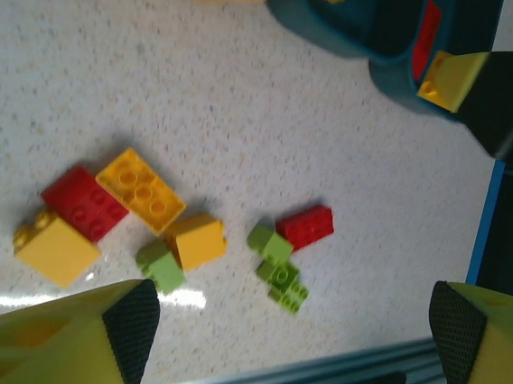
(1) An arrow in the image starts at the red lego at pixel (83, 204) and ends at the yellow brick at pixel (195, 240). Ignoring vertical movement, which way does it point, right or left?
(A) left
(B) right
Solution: B
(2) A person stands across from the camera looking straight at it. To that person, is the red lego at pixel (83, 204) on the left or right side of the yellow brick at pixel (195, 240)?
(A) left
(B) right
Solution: B
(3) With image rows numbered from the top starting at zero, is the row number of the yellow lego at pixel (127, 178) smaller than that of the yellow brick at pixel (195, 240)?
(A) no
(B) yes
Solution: B
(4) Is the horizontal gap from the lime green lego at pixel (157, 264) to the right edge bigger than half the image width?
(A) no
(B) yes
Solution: B
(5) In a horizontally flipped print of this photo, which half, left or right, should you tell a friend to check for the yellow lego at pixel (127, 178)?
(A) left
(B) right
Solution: B
